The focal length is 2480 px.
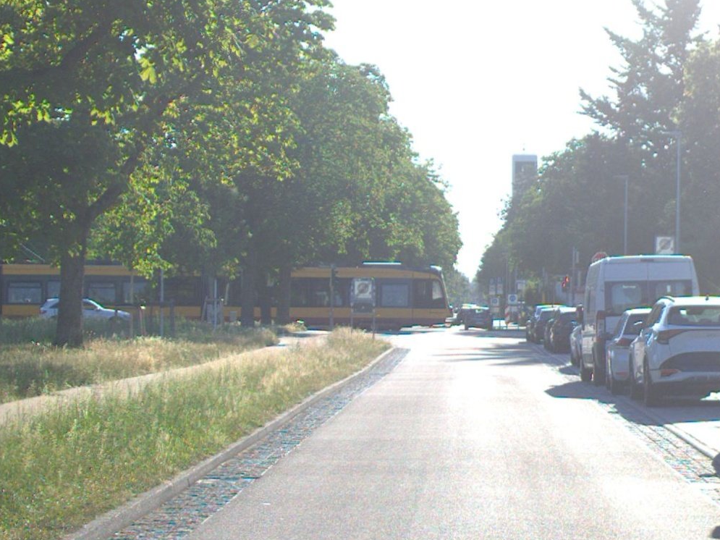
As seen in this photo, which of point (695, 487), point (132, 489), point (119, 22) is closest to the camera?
point (132, 489)

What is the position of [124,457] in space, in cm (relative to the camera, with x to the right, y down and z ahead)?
(-189, 149, 1996)

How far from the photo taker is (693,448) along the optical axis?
2694 centimetres

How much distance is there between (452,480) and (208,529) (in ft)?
15.7

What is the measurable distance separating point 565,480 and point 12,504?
22.7ft

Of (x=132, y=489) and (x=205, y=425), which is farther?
(x=205, y=425)

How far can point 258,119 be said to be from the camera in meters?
51.3

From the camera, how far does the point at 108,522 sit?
16053 mm

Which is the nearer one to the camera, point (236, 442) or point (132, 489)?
point (132, 489)

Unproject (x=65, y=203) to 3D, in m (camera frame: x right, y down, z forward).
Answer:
(-5.87, -1.33, 49.93)

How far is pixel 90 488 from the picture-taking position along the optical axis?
54.6 feet

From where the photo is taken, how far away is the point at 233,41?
3011cm

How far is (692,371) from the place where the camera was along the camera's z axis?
119 feet

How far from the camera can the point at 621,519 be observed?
17.4 meters

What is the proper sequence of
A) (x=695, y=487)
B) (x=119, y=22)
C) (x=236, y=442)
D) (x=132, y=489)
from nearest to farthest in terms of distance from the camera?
1. (x=132, y=489)
2. (x=695, y=487)
3. (x=236, y=442)
4. (x=119, y=22)

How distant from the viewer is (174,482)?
19.6 meters

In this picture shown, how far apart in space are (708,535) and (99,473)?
497 centimetres

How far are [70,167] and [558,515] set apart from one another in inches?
952

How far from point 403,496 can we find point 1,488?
4.10 metres

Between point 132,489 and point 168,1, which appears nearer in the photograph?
point 132,489

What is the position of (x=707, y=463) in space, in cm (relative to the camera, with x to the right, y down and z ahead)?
(343, 190, 2437)

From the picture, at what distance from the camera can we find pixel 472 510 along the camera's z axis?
17822 millimetres

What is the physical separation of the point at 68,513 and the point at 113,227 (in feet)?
117
